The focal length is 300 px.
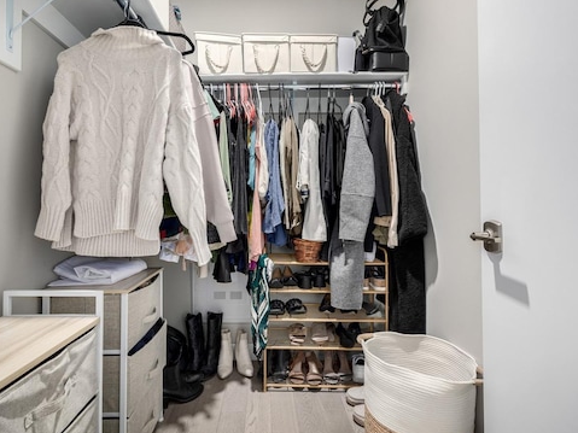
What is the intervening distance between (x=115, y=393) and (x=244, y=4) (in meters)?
2.52

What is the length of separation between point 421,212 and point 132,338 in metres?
1.47

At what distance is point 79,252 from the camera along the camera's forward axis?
1.08 meters

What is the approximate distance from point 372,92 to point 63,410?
207cm

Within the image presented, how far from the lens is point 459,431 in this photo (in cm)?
116

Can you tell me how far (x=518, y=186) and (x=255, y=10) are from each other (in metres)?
2.17

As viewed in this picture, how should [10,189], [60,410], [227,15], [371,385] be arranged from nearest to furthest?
[60,410], [10,189], [371,385], [227,15]

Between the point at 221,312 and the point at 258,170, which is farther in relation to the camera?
the point at 221,312

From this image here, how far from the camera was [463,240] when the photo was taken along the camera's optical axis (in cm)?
139

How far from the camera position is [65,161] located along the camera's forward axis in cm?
102

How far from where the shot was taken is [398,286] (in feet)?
5.63

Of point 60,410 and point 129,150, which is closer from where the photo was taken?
point 60,410

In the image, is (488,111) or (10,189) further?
(10,189)

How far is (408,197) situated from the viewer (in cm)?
158

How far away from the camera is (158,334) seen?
4.74ft

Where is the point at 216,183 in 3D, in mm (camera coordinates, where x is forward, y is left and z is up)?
(1304, 334, 149)

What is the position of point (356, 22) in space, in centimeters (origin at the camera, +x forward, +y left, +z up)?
(220, -49, 145)

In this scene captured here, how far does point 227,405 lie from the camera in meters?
1.69

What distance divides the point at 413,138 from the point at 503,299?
3.75 feet

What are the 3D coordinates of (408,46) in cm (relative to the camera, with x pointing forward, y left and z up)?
(180, -70, 102)

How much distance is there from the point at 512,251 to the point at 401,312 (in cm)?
101

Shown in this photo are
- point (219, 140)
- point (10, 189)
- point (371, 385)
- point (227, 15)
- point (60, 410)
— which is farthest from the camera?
point (227, 15)

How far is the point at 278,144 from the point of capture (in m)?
1.77
